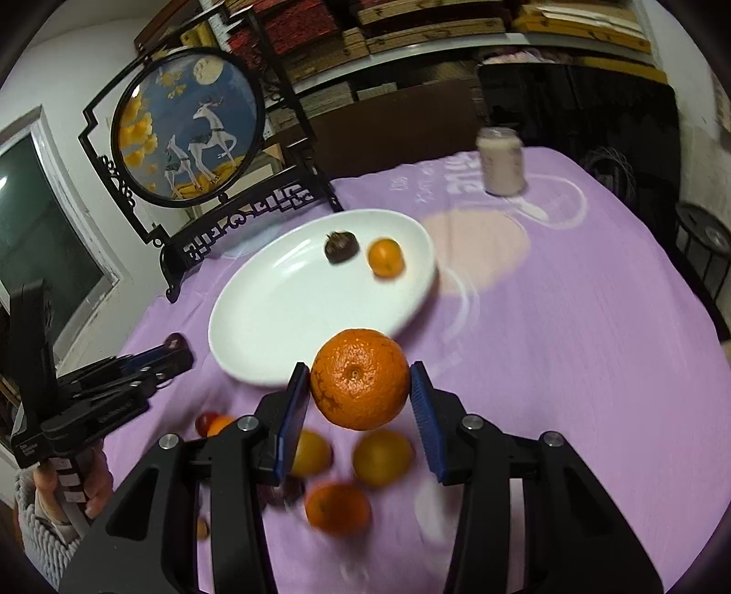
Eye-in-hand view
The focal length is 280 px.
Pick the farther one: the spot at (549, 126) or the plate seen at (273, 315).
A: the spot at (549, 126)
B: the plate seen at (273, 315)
A

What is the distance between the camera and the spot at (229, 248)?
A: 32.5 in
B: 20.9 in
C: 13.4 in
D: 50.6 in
B

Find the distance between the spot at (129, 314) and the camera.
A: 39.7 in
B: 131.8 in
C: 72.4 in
A

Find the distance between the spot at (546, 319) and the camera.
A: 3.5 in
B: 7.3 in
B

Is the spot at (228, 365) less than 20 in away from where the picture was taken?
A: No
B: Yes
B

